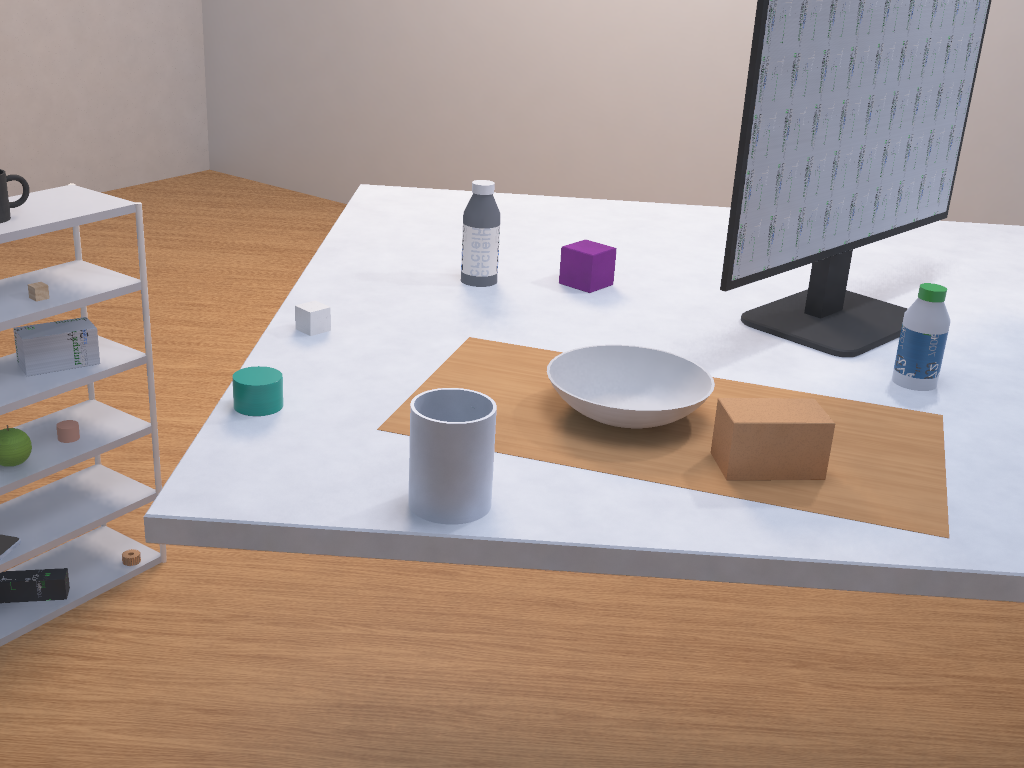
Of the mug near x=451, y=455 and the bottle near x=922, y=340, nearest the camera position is the mug.
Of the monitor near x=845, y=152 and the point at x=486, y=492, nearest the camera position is the point at x=486, y=492.
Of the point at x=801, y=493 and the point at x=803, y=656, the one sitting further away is the point at x=803, y=656.
